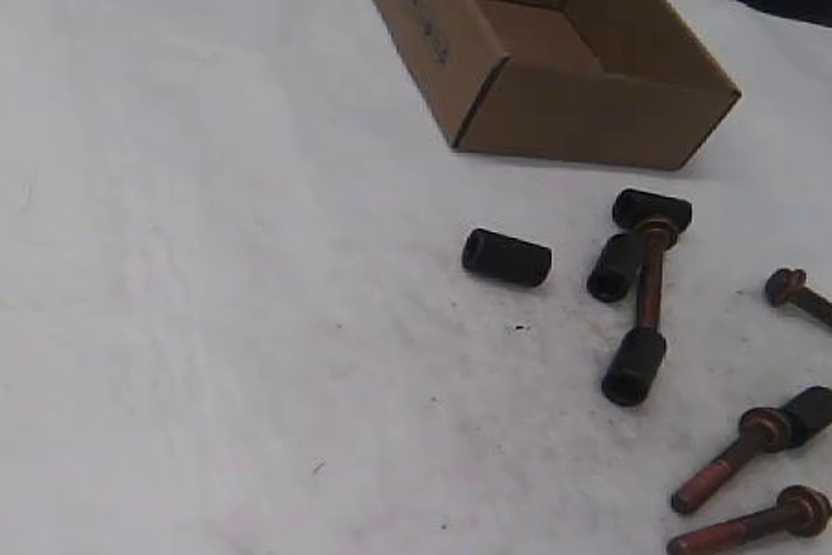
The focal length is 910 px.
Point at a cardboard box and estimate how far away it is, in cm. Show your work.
Pixel: (570, 80)
Opposite edges: (419, 83), (733, 83)
Span in pixels = 733 - 419 = 314 px
Actual span ≈ 15.9 cm
Distance = focal length * actual span / span in pixels = 910 * 15.9 / 314 = 46.1 cm
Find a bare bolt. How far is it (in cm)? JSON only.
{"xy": [801, 513], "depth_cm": 33.6}
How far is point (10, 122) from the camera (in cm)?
35.9
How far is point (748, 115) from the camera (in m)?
0.560
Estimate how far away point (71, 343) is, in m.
0.301
